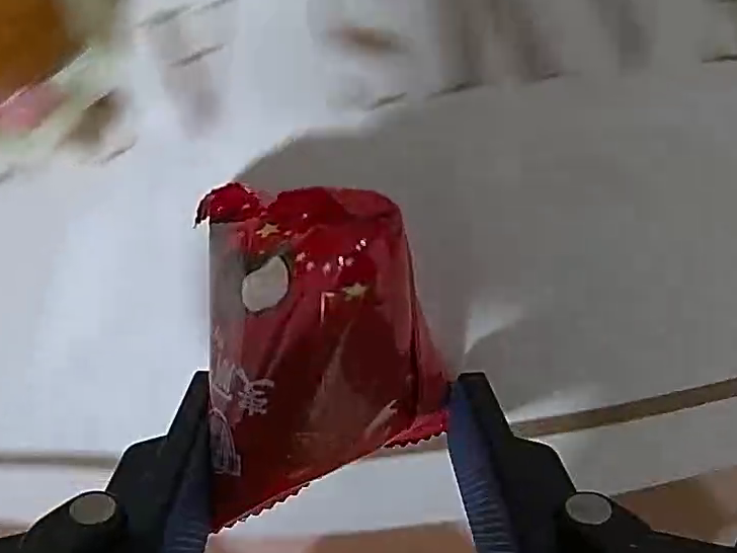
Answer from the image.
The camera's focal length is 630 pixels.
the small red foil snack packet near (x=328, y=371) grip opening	40 mm
